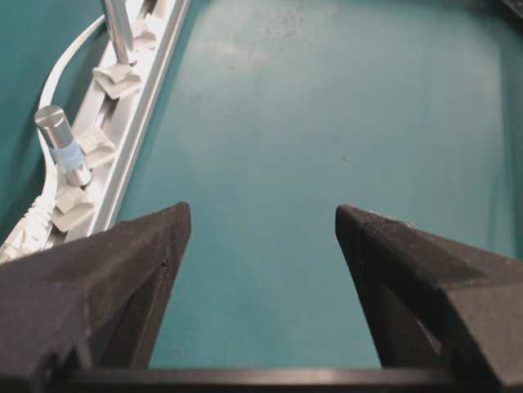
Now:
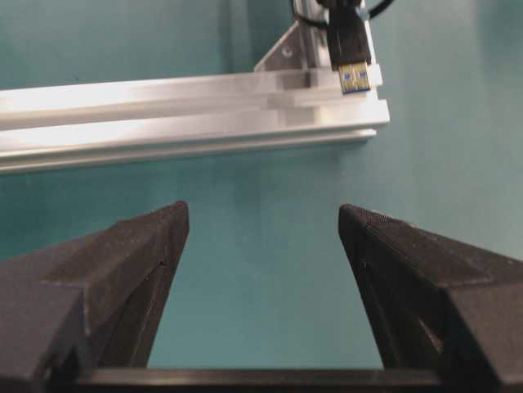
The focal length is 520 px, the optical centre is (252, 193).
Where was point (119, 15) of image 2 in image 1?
hidden
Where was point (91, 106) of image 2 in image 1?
out of view
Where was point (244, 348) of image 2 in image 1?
out of view
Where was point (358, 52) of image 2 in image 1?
out of view
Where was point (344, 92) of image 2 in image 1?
out of view
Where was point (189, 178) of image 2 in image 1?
out of view
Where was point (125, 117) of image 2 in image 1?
out of view
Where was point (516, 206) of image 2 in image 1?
out of view
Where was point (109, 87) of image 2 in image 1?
out of view
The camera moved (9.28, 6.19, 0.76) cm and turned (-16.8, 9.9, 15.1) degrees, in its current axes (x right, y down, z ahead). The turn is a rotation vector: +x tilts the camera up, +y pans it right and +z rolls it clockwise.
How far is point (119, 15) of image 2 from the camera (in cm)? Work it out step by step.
In image 1: hidden, so can't triangulate
Estimated depth ≈ 27.0 cm
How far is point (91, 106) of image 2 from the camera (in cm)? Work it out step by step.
In image 1: out of view, so can't triangulate
Estimated depth ≈ 23.0 cm
